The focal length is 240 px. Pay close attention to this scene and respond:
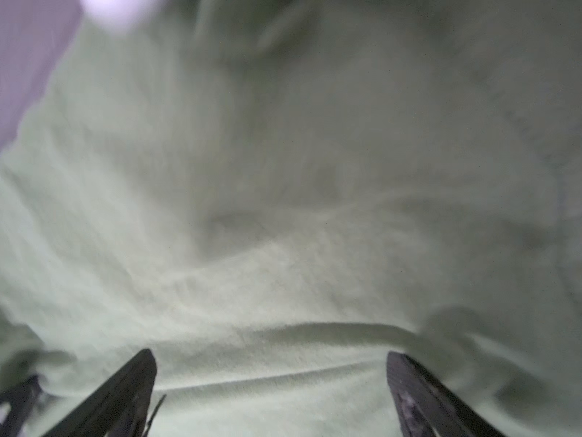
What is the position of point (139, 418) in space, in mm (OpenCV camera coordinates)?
(-53, 65, 81)

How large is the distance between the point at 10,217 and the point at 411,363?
0.26 metres

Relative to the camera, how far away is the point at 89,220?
14.1 cm

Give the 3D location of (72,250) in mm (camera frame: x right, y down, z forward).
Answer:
(-143, 20, 152)

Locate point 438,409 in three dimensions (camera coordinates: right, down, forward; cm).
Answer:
(4.2, 5.1, 7.2)

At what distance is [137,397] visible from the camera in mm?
80

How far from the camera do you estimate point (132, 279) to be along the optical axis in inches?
5.68

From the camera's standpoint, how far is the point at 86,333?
0.17 m

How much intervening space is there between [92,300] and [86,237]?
4.2 cm

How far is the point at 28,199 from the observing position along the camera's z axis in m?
0.15

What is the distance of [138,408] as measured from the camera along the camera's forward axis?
81 mm

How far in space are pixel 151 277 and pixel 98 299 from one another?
0.05 metres

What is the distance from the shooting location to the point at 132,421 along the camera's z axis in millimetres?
78

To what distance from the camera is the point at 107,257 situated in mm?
145

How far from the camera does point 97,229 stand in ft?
0.46
